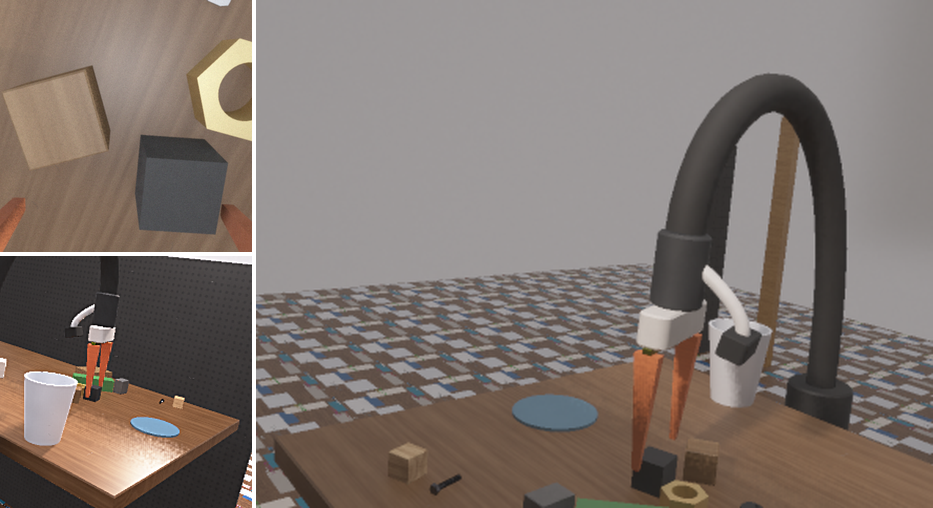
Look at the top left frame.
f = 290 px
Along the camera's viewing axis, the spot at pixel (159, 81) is 14.1 cm out.
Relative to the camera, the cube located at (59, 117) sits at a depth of 11.0 cm.
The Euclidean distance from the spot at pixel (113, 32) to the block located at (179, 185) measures 7.4 cm.
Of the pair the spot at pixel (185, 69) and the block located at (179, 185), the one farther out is the spot at pixel (185, 69).
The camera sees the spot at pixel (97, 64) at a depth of 13.8 cm.
